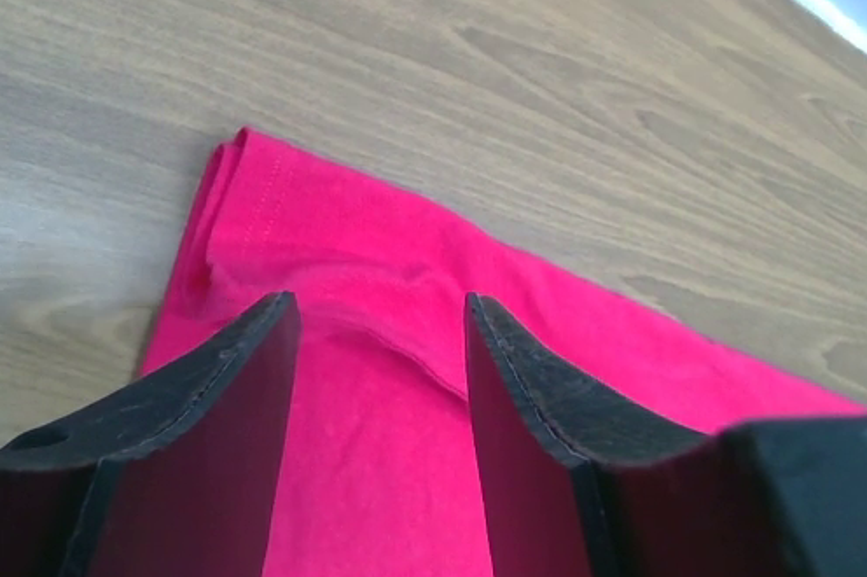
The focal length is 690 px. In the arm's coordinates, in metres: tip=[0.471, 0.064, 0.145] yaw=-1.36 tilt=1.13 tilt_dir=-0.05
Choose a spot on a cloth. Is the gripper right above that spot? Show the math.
Cloth: at (376, 555)
Spot straight below the gripper: (229, 325)
Offset right in the picture ≈ 0.064 m
Offset up in the picture ≈ -0.092 m
Picture right, in the arm's axes = (cos(yaw), sin(yaw)) = (cos(-1.36), sin(-1.36)) = (0.209, -0.978)
Picture up, in the arm's axes = (-sin(yaw), cos(yaw)) = (0.978, 0.209)
Move = offset right * picture right + offset up * picture up = 0.064 * (0.209, -0.978) + (-0.092) * (0.978, 0.209) = (-0.077, -0.082) m
Goal = tip + move = (0.471, 0.064) + (-0.077, -0.082) = (0.394, -0.018) m
Length of the move = sqrt((-0.077)^2 + (-0.082)^2) = 0.112 m
Lined up (within 0.02 m)? 0.112 >= 0.02, so no
